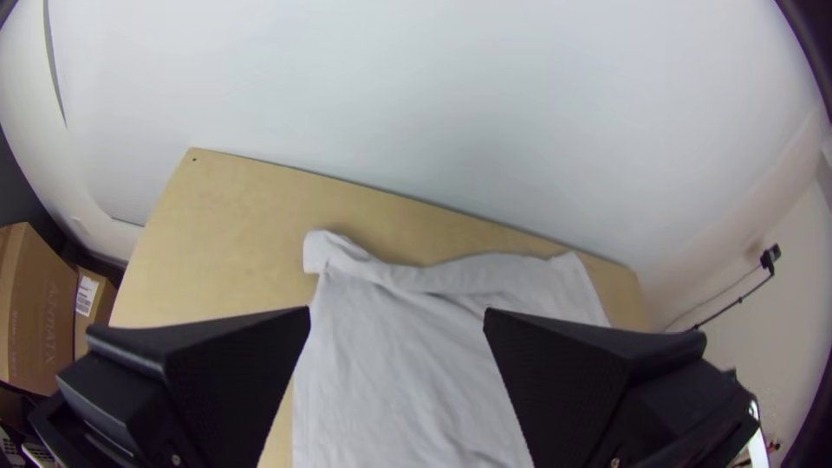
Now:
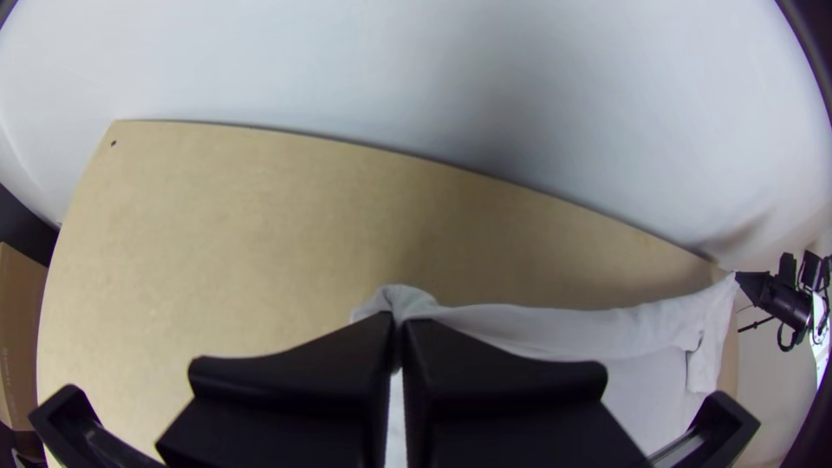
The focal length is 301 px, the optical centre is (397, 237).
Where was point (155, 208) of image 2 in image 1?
[228, 192]
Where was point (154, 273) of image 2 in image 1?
[229, 218]
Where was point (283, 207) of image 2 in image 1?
[289, 198]
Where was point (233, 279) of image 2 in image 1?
[267, 222]
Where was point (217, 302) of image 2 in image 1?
[259, 230]
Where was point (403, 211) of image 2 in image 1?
[339, 204]
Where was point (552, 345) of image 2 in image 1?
[412, 268]
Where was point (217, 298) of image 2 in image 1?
[259, 229]
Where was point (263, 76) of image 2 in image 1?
[284, 142]
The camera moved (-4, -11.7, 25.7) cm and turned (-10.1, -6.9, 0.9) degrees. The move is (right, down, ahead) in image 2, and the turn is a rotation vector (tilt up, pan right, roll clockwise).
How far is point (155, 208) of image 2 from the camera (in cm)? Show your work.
Same point in image 1: (228, 192)
Lens distortion: too large to triangulate
Estimated depth: about 16.0 cm
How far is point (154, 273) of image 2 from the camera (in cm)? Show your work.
Same point in image 1: (229, 218)
Lens distortion: too large to triangulate
Estimated depth: about 14.6 cm
